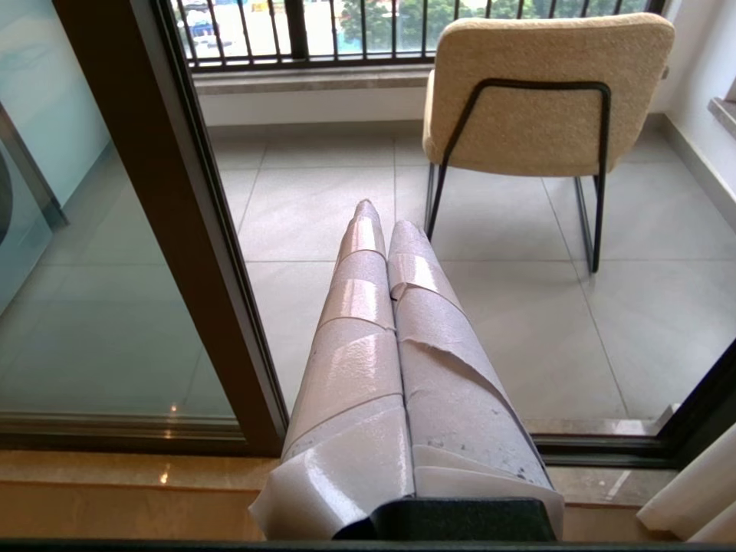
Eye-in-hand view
Tell me which of the spot at (183, 337) and the spot at (698, 214) sits nearer to the lens.
the spot at (183, 337)
farther from camera: the spot at (132, 384) than the spot at (438, 111)? (Y/N)
N
How far off is the spot at (609, 139) from whoever took this picture? [cm]
around 135.8 cm
